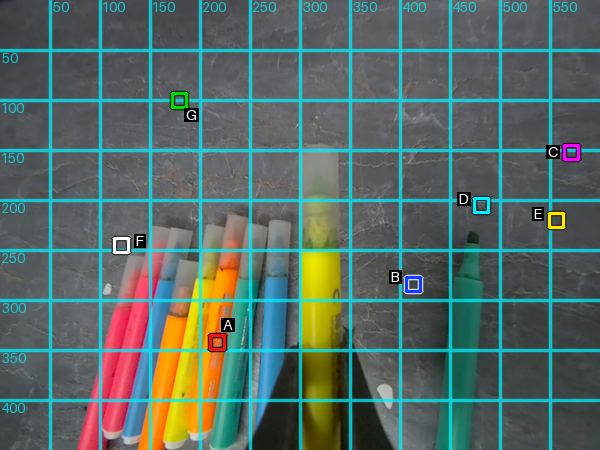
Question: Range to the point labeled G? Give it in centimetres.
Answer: 23.0 centimetres

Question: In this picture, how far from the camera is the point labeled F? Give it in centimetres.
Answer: 22.1 centimetres

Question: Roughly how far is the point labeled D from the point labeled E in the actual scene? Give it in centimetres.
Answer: 4.1 centimetres

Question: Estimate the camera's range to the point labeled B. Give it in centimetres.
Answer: 15.6 centimetres

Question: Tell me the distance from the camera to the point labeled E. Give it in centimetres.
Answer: 13.9 centimetres

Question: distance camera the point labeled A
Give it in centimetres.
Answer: 17.2 centimetres

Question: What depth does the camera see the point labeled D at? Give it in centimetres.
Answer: 15.2 centimetres

